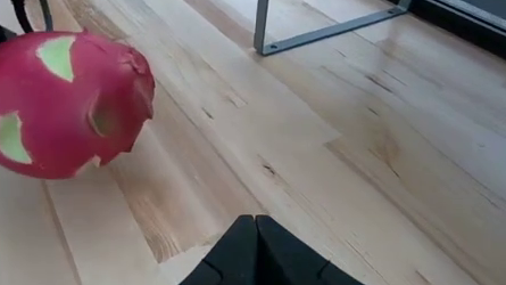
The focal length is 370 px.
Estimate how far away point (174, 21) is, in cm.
43.2
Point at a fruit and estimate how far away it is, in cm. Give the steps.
Location: (56, 91)
Endpoints: (33, 33), (84, 164)
Span in the image = sqrt((84 - 33)**2 + (164 - 33)**2) = 141 px
Physical span ~ 7.2 cm
Depth = focal length * physical span / span in the image = 370 * 7.2 / 141 = 18.9 cm
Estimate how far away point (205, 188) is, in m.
0.262
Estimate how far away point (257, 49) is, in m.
0.381
